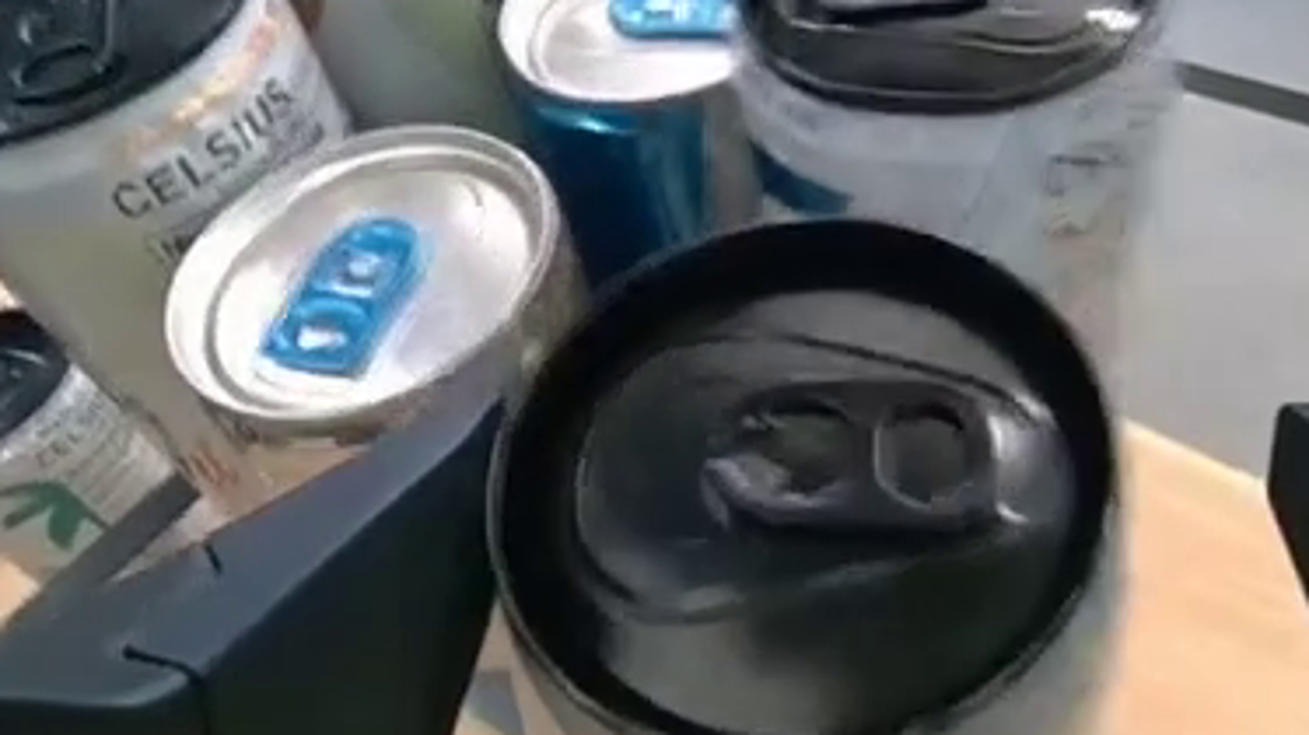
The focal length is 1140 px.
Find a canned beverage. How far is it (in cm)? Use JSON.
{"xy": [85, 92], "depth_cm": 15.0}
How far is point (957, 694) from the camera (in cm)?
8.4
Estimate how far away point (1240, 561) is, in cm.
25.0
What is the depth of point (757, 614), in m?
0.086
